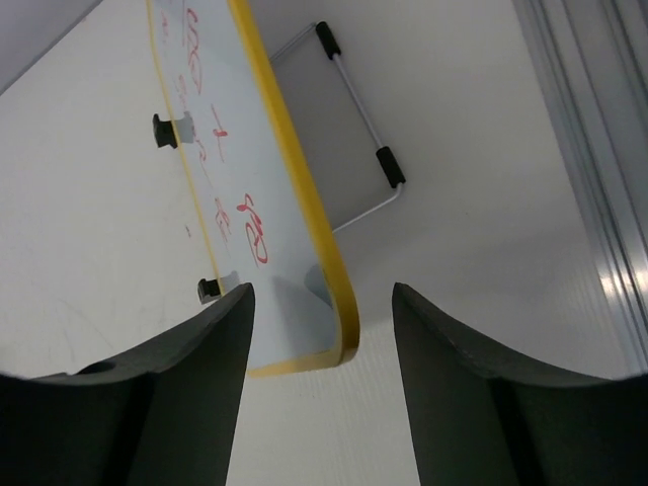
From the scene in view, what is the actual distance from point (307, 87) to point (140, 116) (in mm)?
200

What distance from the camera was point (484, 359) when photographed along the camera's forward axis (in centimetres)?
7.9

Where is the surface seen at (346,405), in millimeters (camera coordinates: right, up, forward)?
(15, -111, 277)

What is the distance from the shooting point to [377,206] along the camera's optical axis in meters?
0.264

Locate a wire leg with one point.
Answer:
(370, 122)

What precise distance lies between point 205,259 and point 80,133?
0.797ft

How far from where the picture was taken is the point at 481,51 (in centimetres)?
23.6

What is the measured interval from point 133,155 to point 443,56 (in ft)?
1.011

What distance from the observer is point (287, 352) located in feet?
0.549

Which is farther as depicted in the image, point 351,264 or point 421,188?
point 351,264

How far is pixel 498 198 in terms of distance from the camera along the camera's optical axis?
231 millimetres

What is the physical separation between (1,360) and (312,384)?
479 millimetres

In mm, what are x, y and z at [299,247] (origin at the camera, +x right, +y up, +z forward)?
(-8, 0, 127)

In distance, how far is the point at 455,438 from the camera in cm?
7.9

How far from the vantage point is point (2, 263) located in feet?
1.722

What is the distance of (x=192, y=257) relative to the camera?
1.155ft

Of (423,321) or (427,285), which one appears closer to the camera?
(423,321)

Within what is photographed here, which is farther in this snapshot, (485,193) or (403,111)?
(403,111)
